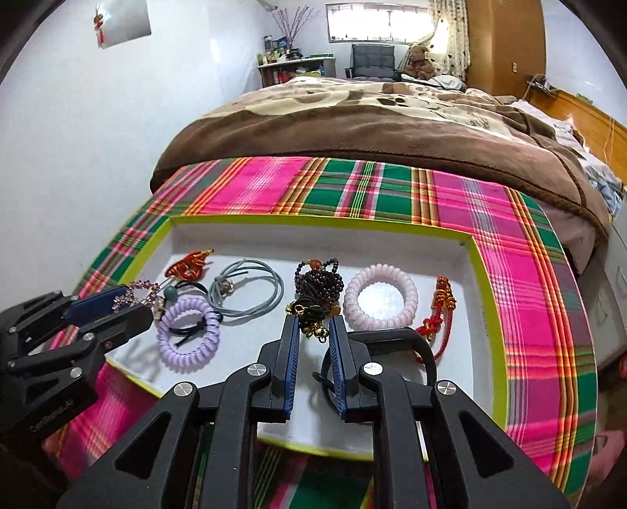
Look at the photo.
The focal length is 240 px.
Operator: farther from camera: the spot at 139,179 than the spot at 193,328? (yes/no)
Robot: yes
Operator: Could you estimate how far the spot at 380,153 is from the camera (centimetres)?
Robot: 53.4
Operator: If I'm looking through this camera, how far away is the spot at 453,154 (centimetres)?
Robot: 49.2
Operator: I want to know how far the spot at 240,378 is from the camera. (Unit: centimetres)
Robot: 7.3
